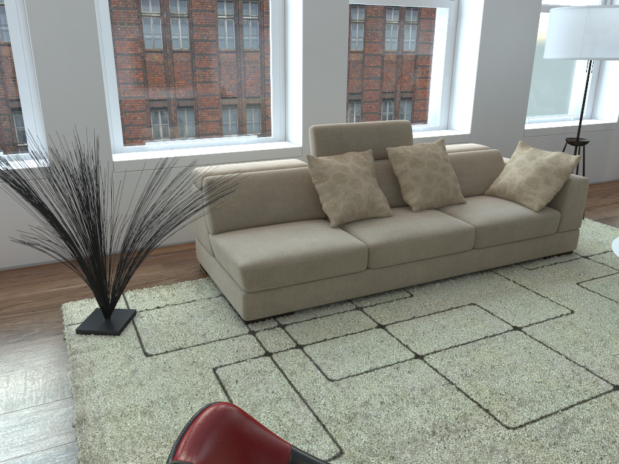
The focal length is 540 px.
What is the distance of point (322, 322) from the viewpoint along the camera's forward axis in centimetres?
291

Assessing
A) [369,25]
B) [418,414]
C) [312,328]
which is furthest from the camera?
[369,25]

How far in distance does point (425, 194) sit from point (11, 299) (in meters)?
2.68

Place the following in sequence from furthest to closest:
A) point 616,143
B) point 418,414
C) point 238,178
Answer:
point 616,143, point 238,178, point 418,414

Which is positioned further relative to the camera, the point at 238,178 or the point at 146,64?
the point at 146,64

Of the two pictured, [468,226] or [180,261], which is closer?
[468,226]

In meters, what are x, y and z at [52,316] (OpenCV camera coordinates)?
(-1.43, 0.47, 3.00)

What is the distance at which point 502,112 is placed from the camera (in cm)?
513

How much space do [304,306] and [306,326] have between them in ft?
0.49

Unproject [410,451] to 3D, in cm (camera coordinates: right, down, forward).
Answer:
(37, 81, 198)

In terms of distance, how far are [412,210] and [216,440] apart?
262cm

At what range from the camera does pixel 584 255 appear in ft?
12.7

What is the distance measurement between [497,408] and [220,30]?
328 cm

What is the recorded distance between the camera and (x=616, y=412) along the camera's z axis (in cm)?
221

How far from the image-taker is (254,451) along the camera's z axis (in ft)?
4.23

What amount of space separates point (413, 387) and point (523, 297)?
1.23 metres

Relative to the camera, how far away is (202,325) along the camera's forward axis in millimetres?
2872

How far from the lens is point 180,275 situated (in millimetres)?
3536

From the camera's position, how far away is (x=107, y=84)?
3.85 m

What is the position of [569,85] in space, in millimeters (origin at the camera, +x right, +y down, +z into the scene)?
(2856, -1609, 5883)

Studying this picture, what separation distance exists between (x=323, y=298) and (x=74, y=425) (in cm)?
141

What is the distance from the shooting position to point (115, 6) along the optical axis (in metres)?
3.73
